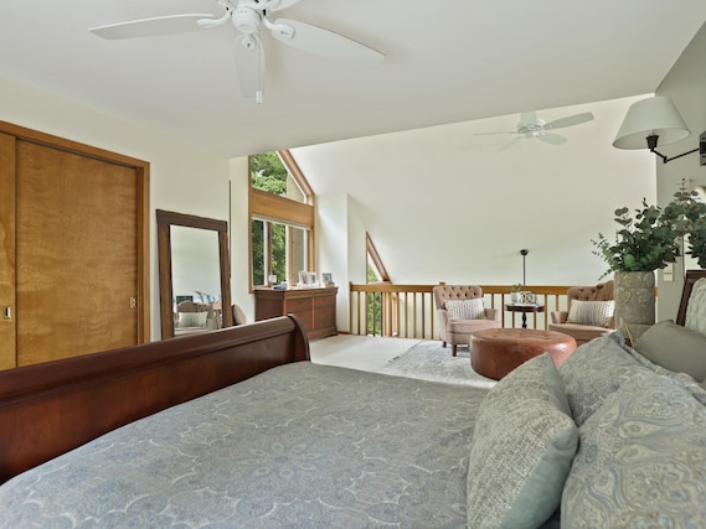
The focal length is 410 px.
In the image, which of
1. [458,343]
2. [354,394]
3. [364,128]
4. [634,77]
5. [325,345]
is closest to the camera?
[354,394]

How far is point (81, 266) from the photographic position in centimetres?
295

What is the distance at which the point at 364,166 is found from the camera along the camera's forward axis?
622 centimetres

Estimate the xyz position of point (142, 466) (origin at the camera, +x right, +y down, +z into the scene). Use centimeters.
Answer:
(-56, 54, 108)

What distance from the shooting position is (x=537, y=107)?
3001 mm

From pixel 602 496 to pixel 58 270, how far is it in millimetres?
3266

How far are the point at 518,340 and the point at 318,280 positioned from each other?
3.95 meters

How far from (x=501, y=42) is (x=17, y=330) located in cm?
333

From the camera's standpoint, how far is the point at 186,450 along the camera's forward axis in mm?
1183

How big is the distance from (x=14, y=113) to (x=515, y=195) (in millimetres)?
5609

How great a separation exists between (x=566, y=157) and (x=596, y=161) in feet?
1.17

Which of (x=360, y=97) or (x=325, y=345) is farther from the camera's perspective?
(x=325, y=345)

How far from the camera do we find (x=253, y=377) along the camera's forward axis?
79.9 inches

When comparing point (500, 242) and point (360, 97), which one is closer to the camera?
point (360, 97)

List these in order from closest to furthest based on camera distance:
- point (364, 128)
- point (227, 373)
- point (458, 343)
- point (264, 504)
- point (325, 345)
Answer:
point (264, 504) < point (227, 373) < point (364, 128) < point (458, 343) < point (325, 345)

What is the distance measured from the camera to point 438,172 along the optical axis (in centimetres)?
595

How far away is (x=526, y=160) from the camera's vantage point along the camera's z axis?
17.8 feet

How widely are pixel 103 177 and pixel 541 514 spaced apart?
11.4 ft

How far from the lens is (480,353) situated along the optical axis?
141 inches

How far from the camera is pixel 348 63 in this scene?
84.0 inches

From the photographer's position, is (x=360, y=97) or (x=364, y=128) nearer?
(x=360, y=97)

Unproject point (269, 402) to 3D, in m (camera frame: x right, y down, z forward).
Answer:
(-0.33, 0.54, 1.60)

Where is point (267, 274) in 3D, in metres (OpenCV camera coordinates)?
(-1.28, 0.15, 6.09)
